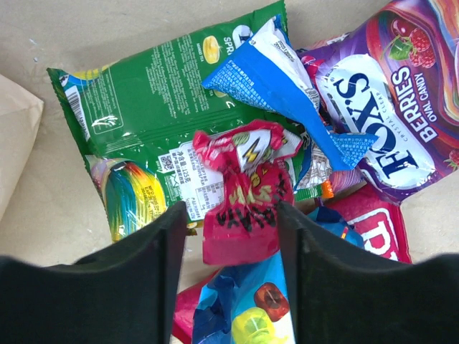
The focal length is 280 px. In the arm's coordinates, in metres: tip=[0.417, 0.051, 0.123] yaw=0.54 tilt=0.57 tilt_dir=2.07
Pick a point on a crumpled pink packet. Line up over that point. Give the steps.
Crumpled pink packet: at (244, 201)
Where the gripper would land: (232, 205)
Offset right in the picture ≈ 0.006 m
Offset up in the picture ≈ 0.002 m
Picture right, in the arm's axes = (cos(yaw), sin(yaw)) = (cos(0.54), sin(0.54)) = (0.858, 0.514)
Picture up, in the arm's axes = (-sin(yaw), cos(yaw)) = (-0.514, 0.858)
Move = offset right × picture right + offset up × picture up = 0.006 × (0.858, 0.514) + 0.002 × (-0.514, 0.858) = (0.004, 0.005) m
New position = tip + move = (0.417, 0.051) + (0.004, 0.005) = (0.421, 0.056) m
Distance to move = √(0.004² + 0.005²) = 0.006 m
Lined up before moving (within 0.02 m)? 0.006 < 0.02, so yes
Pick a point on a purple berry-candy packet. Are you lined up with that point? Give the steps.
Purple berry-candy packet: at (401, 107)
Where the gripper would land: (232, 205)
Offset right in the picture ≈ 0.109 m
Offset up in the picture ≈ 0.047 m
Picture right, in the arm's axes = (cos(yaw), sin(yaw)) = (cos(0.54), sin(0.54)) = (0.858, 0.514)
Picture up, in the arm's axes = (-sin(yaw), cos(yaw)) = (-0.514, 0.858)
Move = offset right × picture right + offset up × picture up = 0.109 × (0.858, 0.514) + 0.047 × (-0.514, 0.858) = (0.069, 0.096) m
New position = tip + move = (0.417, 0.051) + (0.069, 0.096) = (0.486, 0.147) m
Distance to move = √(0.069² + 0.096²) = 0.118 m
Lined up (within 0.02 m)? 0.118 ≥ 0.02, so no
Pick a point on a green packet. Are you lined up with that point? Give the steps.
Green packet: at (144, 94)
Where the gripper would land: (232, 205)
Offset right in the picture ≈ -0.055 m
Offset up in the picture ≈ 0.055 m
Picture right, in the arm's axes = (cos(yaw), sin(yaw)) = (cos(0.54), sin(0.54)) = (0.858, 0.514)
Picture up, in the arm's axes = (-sin(yaw), cos(yaw)) = (-0.514, 0.858)
Move = offset right × picture right + offset up × picture up = -0.055 × (0.858, 0.514) + 0.055 × (-0.514, 0.858) = (-0.075, 0.019) m
New position = tip + move = (0.417, 0.051) + (-0.075, 0.019) = (0.342, 0.070) m
Distance to move = √((-0.075)² + 0.019²) = 0.077 m
Lined up (within 0.02 m)? 0.077 ≥ 0.02, so no
